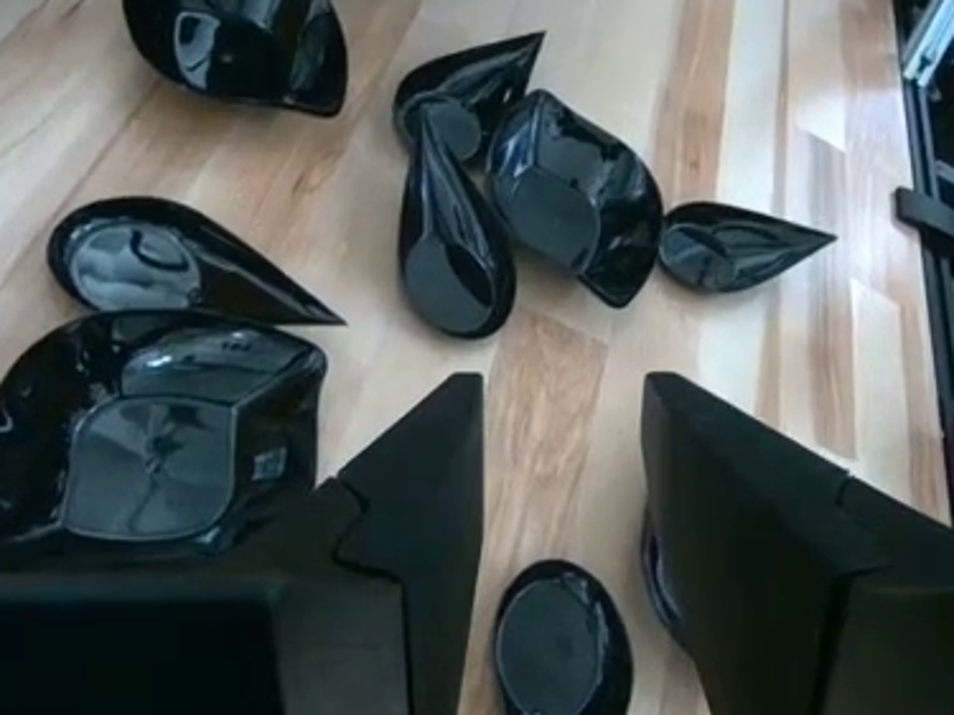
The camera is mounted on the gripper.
> Up or down, and how much, to bring the fingers in line with the small oval plate at pixel x=563, y=642 in the wrist camera picture?
Down 15cm
> How far in front of the tool tip does the small oval plate at pixel x=563, y=642 sit along the gripper's pointing direction, ignoring sideways offset?
Roughly 11cm
